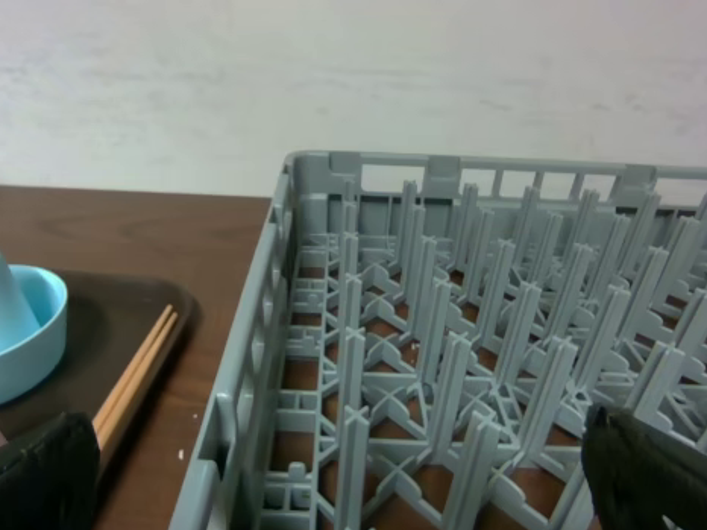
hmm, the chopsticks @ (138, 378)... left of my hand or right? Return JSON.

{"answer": "left"}

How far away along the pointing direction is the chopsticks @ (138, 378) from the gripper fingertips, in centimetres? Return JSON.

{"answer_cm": 19.1}

